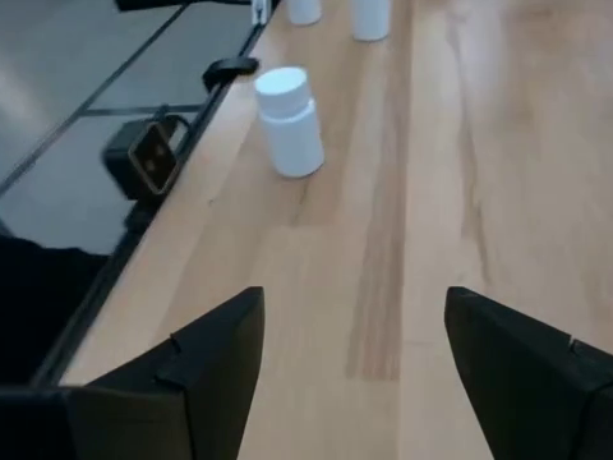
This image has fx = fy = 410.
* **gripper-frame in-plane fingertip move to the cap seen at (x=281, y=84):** left by 0.032 m, up by 0.051 m
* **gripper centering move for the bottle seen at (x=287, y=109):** left by 0.028 m, up by 0.036 m
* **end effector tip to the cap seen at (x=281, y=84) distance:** 0.205 m
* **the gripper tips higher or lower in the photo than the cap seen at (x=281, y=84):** lower
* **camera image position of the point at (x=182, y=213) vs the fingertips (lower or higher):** higher
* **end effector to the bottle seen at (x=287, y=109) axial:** 0.193 m
